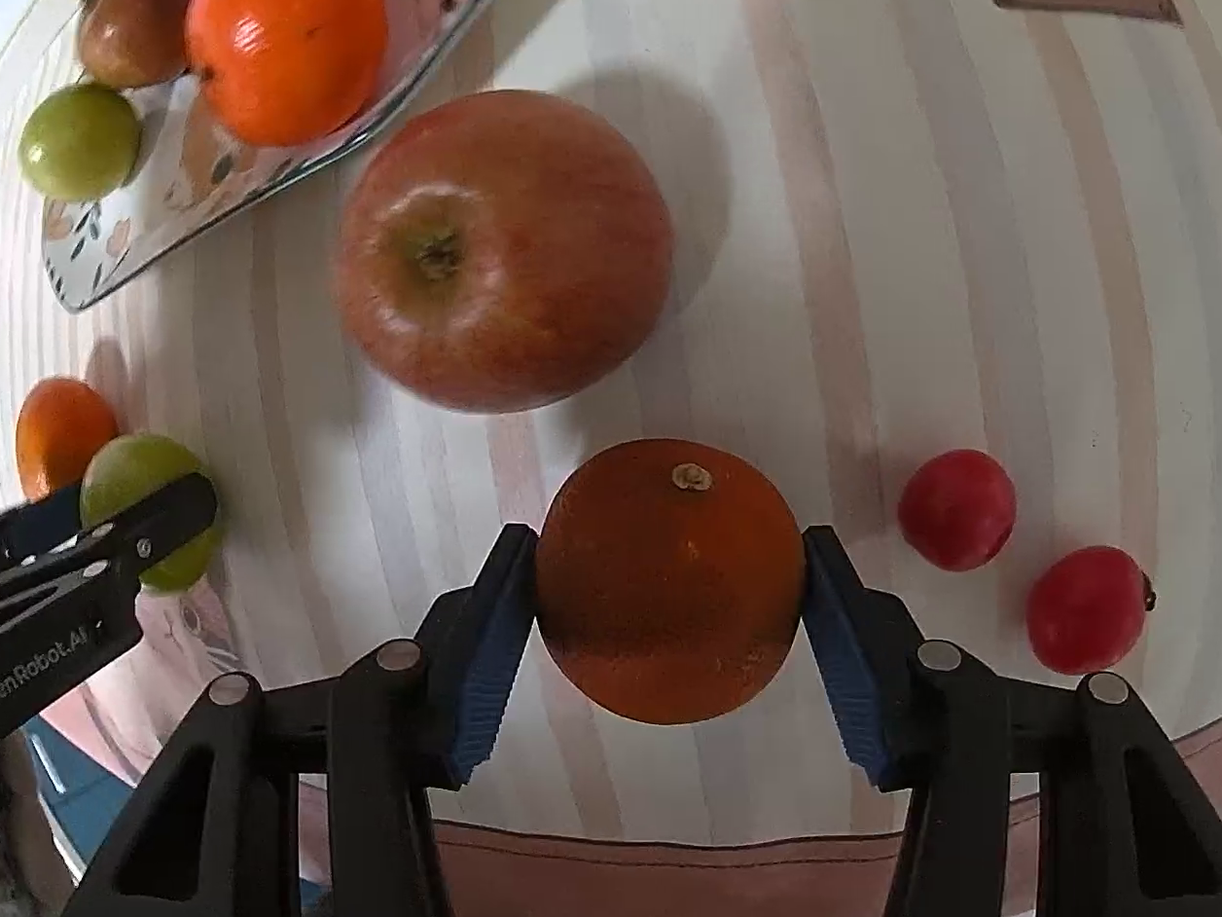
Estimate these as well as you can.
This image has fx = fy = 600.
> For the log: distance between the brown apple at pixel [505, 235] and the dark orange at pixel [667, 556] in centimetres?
5 cm
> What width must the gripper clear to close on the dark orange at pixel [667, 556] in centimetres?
5 cm
